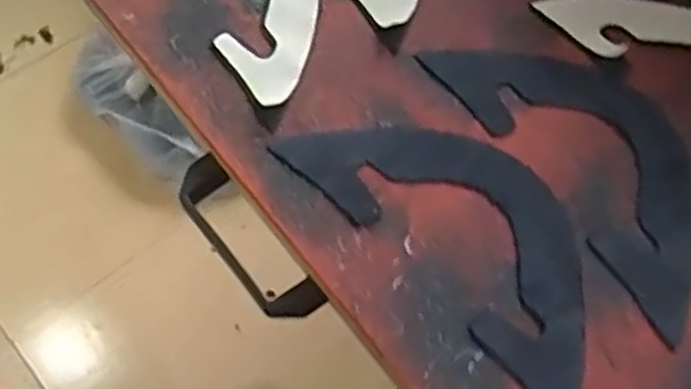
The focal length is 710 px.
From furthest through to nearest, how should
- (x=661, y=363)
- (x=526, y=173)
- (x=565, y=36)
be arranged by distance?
(x=565, y=36) > (x=526, y=173) > (x=661, y=363)

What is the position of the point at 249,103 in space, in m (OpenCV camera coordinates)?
(-0.070, -0.066, 0.518)

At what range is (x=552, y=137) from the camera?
50.9cm

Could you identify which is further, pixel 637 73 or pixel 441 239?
pixel 637 73

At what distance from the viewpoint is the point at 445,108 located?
1.719ft

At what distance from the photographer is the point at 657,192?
0.492 meters

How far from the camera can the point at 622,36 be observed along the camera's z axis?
54.9 cm

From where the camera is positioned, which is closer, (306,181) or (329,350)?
(306,181)

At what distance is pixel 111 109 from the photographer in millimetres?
1345

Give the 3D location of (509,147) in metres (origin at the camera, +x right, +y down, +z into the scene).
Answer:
(0.119, -0.034, 0.508)

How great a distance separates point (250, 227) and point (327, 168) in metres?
0.824

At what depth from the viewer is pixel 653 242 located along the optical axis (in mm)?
477

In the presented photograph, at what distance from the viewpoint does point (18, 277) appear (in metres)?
1.309

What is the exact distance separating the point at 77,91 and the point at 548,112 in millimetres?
1095

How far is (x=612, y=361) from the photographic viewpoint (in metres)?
0.444

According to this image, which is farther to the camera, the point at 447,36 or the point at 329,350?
the point at 329,350

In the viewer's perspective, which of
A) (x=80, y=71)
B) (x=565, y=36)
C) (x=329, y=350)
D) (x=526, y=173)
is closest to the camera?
(x=526, y=173)

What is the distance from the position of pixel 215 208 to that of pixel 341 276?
2.929ft

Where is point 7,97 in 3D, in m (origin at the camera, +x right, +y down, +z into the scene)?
(-0.662, -0.190, 1.411)

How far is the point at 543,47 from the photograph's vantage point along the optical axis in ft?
1.793

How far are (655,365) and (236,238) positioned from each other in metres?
0.940

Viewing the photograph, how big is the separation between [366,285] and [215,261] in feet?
2.855

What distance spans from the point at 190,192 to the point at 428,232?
174 millimetres
